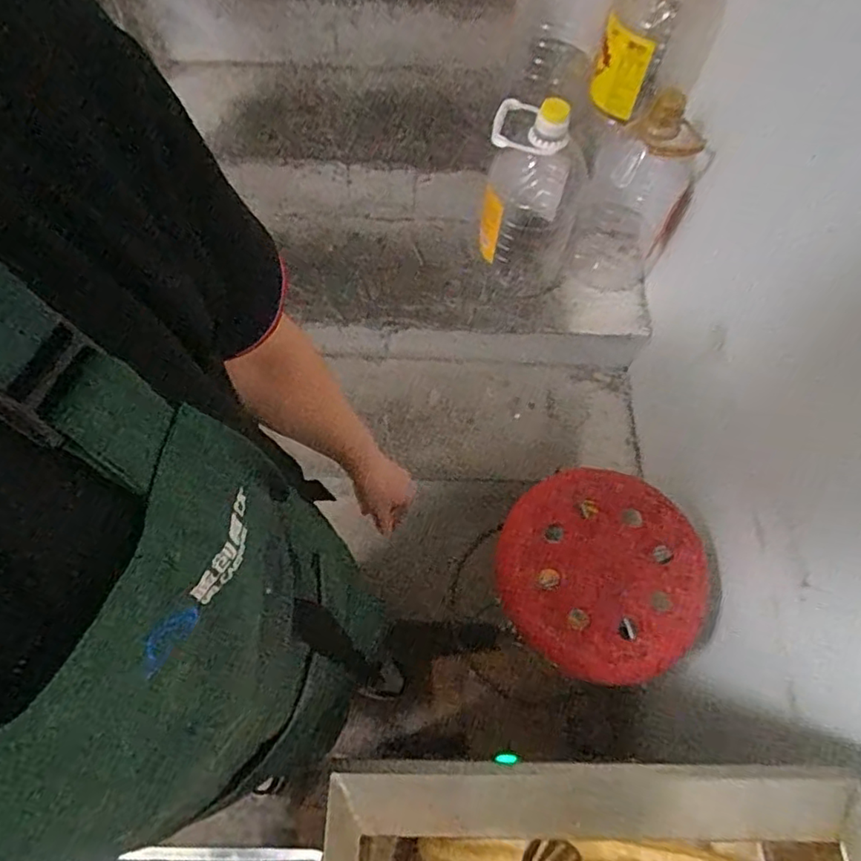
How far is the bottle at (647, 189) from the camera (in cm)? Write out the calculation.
Edges: (685, 95), (589, 286)
Real span ~ 38.2 cm
Span in pixels = sqrt((685 - 589)**2 + (286 - 95)**2) = 214 px
Focal length ~ 590 px
Depth = focal length * real span / span in pixels = 590 * 38.2 / 214 = 105.3 cm
